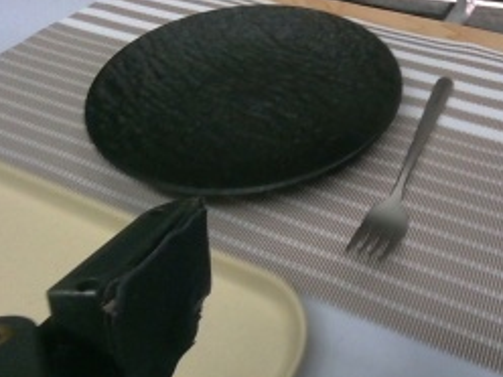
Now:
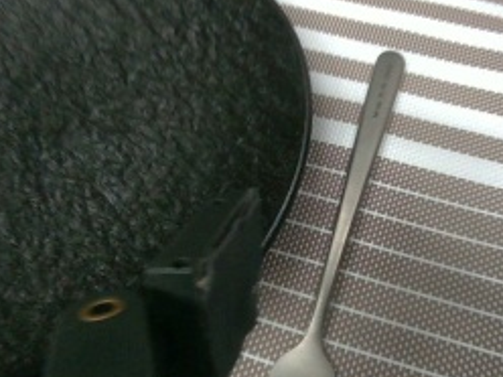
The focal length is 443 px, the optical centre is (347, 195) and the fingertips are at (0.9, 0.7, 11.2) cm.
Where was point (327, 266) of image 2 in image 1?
[404, 168]
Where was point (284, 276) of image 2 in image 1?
[376, 171]
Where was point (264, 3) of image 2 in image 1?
[375, 42]
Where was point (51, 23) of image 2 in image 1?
[252, 45]
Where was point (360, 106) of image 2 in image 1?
[426, 101]
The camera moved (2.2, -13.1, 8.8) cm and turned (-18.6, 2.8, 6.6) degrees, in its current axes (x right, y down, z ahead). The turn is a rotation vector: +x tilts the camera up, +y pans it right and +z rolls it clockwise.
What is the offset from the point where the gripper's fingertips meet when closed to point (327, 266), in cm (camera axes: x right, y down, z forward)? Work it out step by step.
In image 1: (404, 168)
Lens distortion: small
With the camera's turn undone = (404, 168) rotated by (18.6, -2.8, -6.6) degrees = (373, 10)
Shift in y = 10 - 266 = -256 px
Pixels from centre = 10 - 195 = -185 px
Depth = (focal length * move down - pixels from centre * move ahead) / shift = (443 * (-13.1) - (-185) * 8.8) / (-256) = (-5803.3 - (-1628)) / (-256) = -4175.3 / (-256) = 16.3 cm
Right of the camera = (x - centre x) * depth / focal length = (327 - 347) * 16.3 / 443 = -0.7 cm
Down from the camera = (y - centre y) * depth / focal length = (266 - 195) * 16.3 / 443 = 2.6 cm
Offset = (right, down, depth) - fingertips = (-0.7, 2.6, 16.3) - (0.9, 0.7, 11.2) = (-1.6, 1.9, 5.1) cm
Between the fingers? no
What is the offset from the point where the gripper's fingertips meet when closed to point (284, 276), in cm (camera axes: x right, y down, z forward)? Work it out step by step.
In image 1: (376, 171)
Lens distortion: small
With the camera's turn undone = (376, 171) rotated by (18.6, -2.8, -6.6) degrees = (344, 17)
Shift in y = 17 - 276 = -259 px
Pixels from centre = 17 - 195 = -178 px
Depth = (focal length * move down - pixels from centre * move ahead) / shift = (443 * (-13.1) - (-178) * 8.8) / (-259) = (-5803.3 - (-1566.4)) / (-259) = -4236.9 / (-259) = 16.4 cm
Right of the camera = (x - centre x) * depth / focal length = (284 - 347) * 16.4 / 443 = -2.3 cm
Down from the camera = (y - centre y) * depth / focal length = (276 - 195) * 16.4 / 443 = 3.0 cm
Offset = (right, down, depth) - fingertips = (-2.3, 3.0, 16.4) - (0.9, 0.7, 11.2) = (-3.2, 2.3, 5.2) cm
Between the fingers? no
